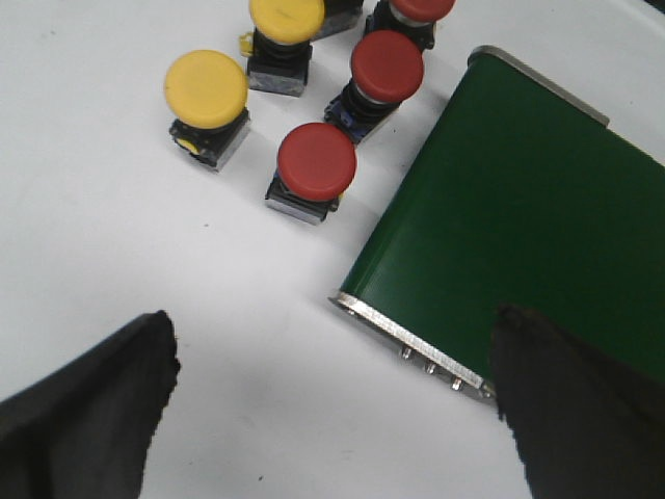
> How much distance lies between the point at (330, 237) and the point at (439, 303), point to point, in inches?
Roughly 4 in in a straight line.
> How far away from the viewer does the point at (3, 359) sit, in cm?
I'd say 27 cm.
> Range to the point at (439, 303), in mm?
Roughly 244 mm.
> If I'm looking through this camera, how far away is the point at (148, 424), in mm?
Looks like 98 mm.
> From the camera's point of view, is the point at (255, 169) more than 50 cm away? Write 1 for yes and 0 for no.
0
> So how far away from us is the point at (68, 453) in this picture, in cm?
I'd say 7 cm.
